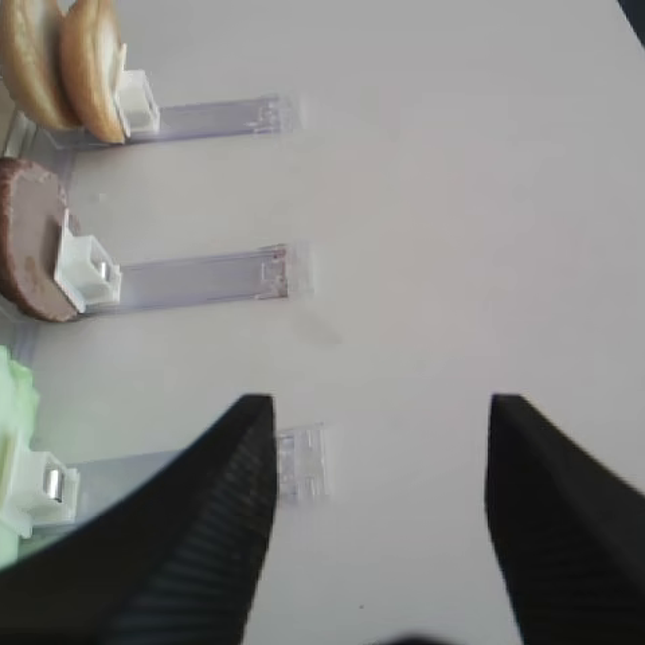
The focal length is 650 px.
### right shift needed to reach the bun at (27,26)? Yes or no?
no

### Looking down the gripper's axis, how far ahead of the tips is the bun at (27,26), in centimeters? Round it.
The bun at (27,26) is 32cm ahead.

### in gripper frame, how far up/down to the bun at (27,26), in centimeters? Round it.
It's 8cm up in the gripper's frame.

